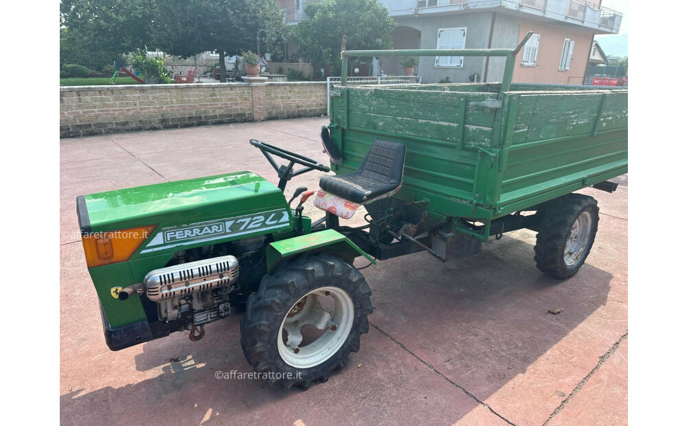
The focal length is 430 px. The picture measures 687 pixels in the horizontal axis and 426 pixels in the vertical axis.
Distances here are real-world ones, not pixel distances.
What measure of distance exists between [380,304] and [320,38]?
18.6m

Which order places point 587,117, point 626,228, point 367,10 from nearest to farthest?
point 587,117, point 626,228, point 367,10

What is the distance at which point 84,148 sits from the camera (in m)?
9.23

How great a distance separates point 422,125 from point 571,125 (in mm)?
1234

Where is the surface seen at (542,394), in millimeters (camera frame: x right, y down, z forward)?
(1236, 1130, 2662)

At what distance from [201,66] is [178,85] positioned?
61.4 ft

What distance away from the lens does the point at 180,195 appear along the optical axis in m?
2.62

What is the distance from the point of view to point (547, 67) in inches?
928

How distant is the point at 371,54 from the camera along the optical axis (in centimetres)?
399

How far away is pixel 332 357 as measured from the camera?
2768 mm

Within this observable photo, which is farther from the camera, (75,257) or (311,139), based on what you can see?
(311,139)

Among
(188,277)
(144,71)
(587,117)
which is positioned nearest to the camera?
(188,277)

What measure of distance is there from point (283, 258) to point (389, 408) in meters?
1.09

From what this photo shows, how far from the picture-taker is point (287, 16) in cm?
2847

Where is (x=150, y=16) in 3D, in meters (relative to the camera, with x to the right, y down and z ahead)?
(-8.38, -8.56, 18.62)

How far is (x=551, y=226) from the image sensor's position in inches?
152

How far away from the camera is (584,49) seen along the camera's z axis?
26.2 m

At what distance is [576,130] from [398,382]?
246 cm

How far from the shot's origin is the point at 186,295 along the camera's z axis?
97.5 inches

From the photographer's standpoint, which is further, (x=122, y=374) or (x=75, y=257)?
(x=75, y=257)

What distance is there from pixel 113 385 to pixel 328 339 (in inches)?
54.0

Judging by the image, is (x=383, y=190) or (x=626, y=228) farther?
(x=626, y=228)

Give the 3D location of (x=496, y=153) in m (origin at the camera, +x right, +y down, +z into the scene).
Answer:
(1.00, -0.39, 2.81)
